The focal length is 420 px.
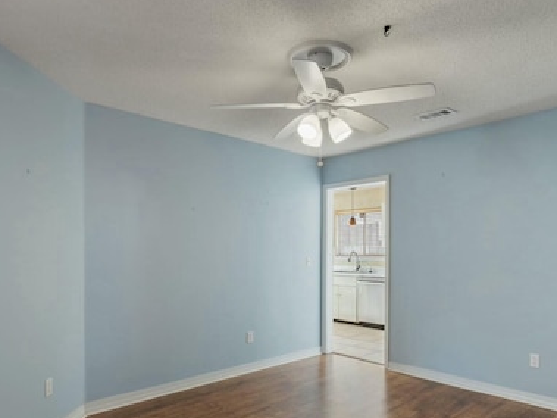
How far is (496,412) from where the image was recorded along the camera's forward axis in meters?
3.21

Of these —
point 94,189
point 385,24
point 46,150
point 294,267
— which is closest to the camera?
point 385,24

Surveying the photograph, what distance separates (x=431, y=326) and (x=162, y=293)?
106 inches

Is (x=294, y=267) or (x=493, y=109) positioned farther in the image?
(x=294, y=267)

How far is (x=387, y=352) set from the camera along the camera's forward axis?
14.7 ft

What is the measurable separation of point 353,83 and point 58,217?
2.29 meters

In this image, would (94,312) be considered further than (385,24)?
Yes

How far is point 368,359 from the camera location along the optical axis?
484 cm

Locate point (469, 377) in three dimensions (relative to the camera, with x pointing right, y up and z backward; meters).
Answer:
(1.83, -1.61, -3.82)

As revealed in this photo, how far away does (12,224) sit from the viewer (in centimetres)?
257

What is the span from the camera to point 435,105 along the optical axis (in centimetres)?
343

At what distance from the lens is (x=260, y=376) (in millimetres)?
4275

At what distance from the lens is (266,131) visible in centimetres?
424

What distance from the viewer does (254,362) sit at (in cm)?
449

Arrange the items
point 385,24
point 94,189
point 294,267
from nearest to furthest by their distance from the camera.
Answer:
point 385,24, point 94,189, point 294,267

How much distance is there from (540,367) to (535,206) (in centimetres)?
136

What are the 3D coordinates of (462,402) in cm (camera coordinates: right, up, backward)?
(159, -168, -345)

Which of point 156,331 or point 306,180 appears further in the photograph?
point 306,180

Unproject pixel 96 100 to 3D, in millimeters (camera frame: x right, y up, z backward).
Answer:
(-1442, 841, -3484)

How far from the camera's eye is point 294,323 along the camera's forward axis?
4.94m

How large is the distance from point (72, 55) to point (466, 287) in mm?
3709

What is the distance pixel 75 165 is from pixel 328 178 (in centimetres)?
299

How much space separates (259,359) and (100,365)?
1.74m
